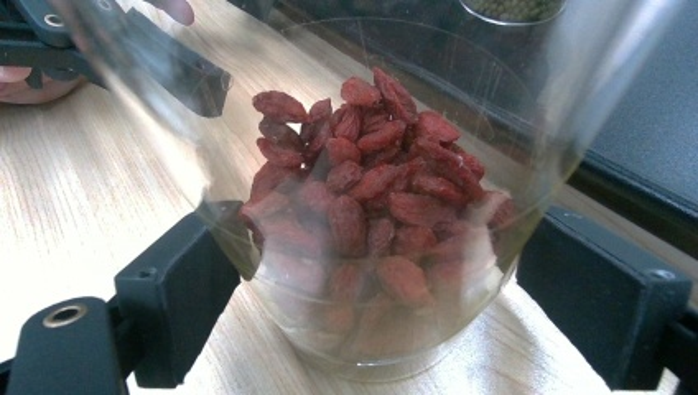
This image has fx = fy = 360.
the surface at (644, 176) depth - 12 centimeters.
the surface at (265, 343) camera distance - 11 centimeters.
the surface at (679, 361) depth from viewpoint - 6 centimeters.
camera-to-surface at (20, 144) distance - 17 centimeters.
